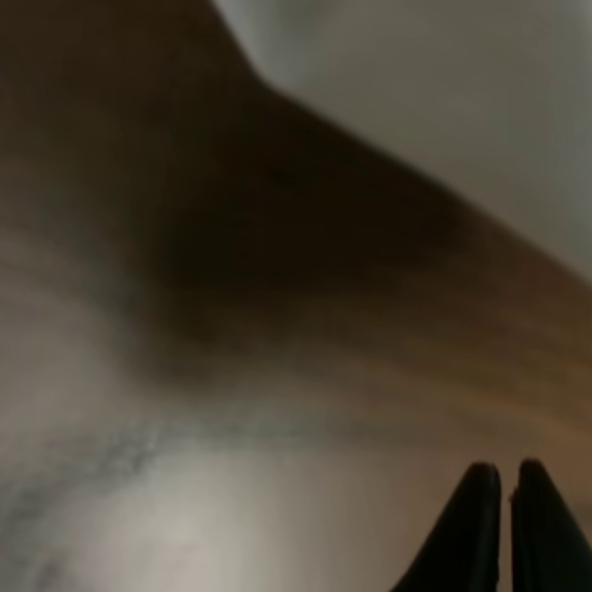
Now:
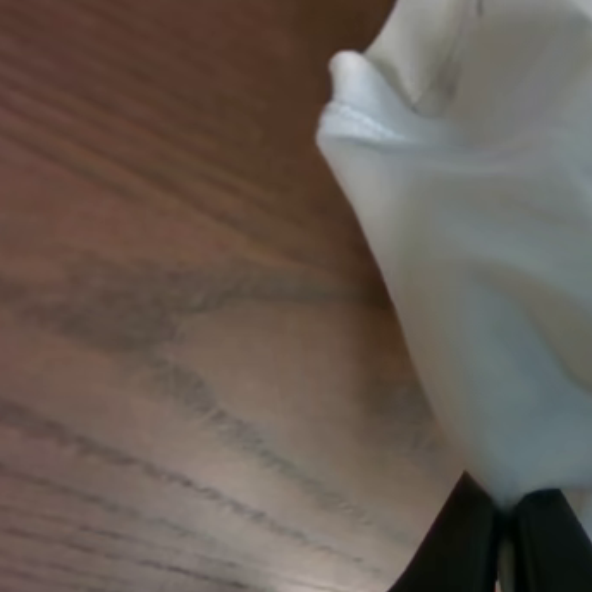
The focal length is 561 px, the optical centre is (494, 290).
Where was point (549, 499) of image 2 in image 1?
on the gripper
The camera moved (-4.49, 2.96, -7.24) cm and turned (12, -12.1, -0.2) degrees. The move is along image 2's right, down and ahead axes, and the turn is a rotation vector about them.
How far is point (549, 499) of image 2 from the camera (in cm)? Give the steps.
Same point in image 1: it moves with the camera, so can't triangulate
Depth by eye ~ 7.6 cm
